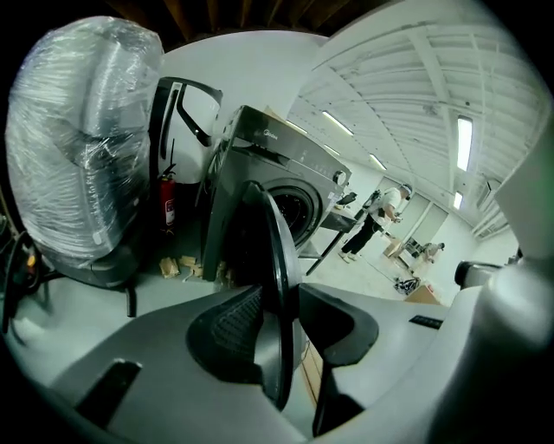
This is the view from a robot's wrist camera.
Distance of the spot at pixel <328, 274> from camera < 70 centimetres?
no
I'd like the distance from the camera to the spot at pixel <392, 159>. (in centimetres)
326.6 centimetres
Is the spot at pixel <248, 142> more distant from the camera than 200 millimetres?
yes
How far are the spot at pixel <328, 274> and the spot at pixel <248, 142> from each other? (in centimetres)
177.6 centimetres
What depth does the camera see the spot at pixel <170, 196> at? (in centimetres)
63.1 centimetres
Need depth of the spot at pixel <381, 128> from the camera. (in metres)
2.300 metres
